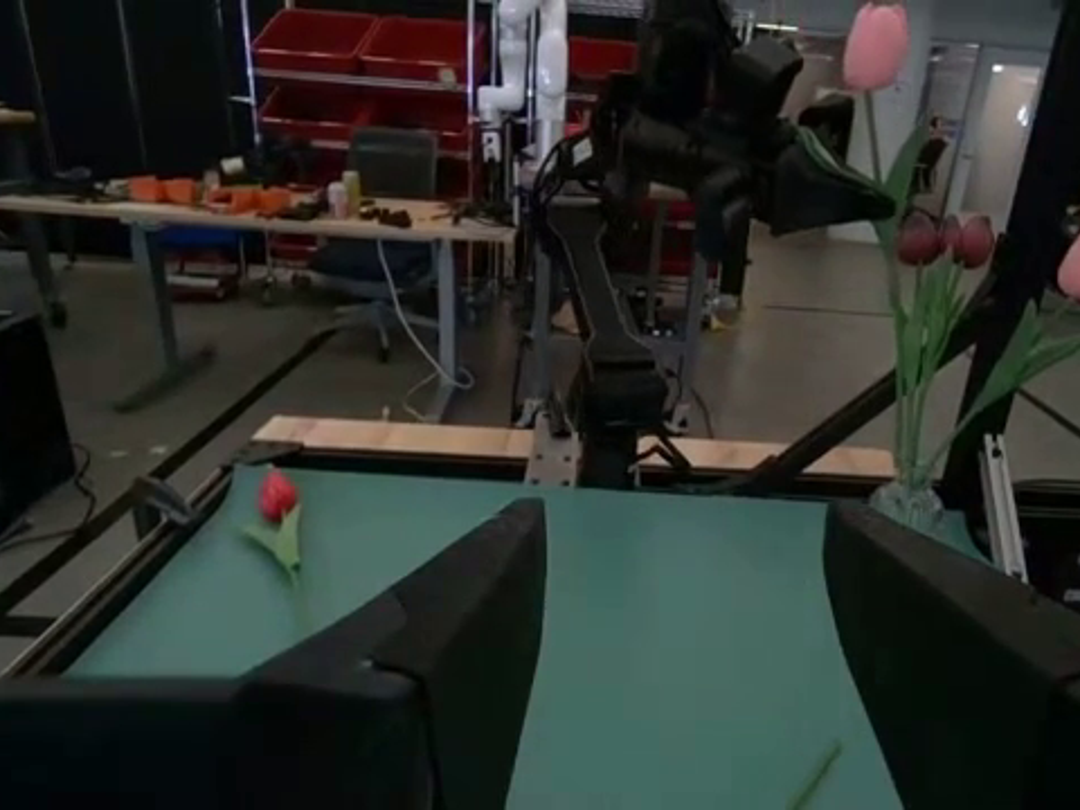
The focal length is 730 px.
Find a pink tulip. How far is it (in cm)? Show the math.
Location: (876, 52)
Endpoints: (847, 46), (907, 46)
Apparent span = 907 - 847 = 60 px
Real span ~ 3.8 cm
Depth = focal length * real span / apparent span = 730 * 3.8 / 60 = 46.2 cm
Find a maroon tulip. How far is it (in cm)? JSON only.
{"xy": [921, 246], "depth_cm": 58.7}
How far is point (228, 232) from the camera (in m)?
4.273
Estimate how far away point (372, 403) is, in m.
3.121
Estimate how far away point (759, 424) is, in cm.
317.3
